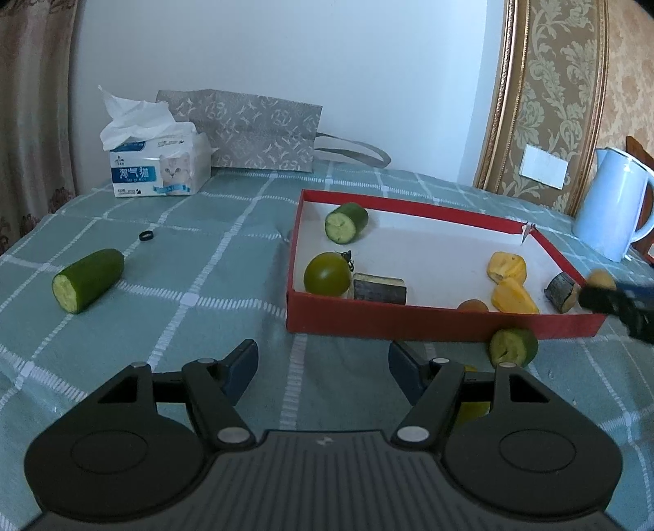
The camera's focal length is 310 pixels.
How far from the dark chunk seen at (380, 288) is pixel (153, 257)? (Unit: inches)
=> Around 7.9 in.
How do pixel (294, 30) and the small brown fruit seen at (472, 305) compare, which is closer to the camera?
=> The small brown fruit seen at (472, 305).
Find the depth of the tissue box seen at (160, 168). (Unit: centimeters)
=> Around 34.1 cm.
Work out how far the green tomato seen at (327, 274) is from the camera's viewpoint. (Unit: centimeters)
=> Around 20.9 cm.
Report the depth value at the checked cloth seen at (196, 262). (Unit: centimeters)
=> Around 25.1 cm.
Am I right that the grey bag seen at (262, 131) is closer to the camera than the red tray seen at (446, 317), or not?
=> No.
